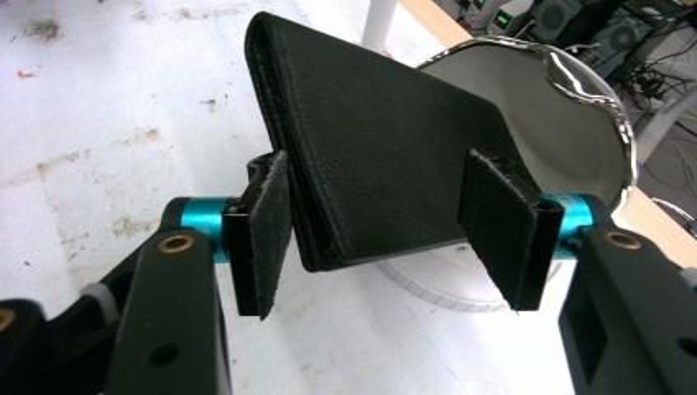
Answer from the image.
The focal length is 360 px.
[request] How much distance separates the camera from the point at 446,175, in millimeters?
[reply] 163 mm
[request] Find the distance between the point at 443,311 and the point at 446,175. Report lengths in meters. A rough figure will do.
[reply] 0.10 m
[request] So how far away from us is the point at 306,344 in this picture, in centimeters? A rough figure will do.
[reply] 20 cm
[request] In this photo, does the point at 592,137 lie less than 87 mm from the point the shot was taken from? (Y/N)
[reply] N
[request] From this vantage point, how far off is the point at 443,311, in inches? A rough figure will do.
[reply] 9 in
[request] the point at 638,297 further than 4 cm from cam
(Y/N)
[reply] Y
